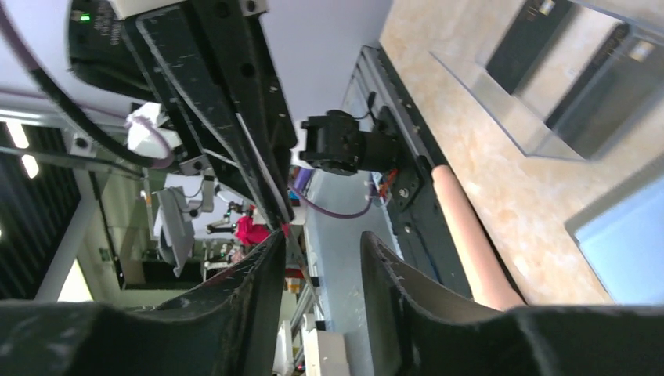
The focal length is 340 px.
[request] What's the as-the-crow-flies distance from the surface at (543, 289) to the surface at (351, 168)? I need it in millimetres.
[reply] About 297 mm, straight-line.
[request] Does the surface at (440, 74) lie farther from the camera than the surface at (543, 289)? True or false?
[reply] true
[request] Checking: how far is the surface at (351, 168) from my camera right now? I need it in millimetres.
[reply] 512 mm or so.
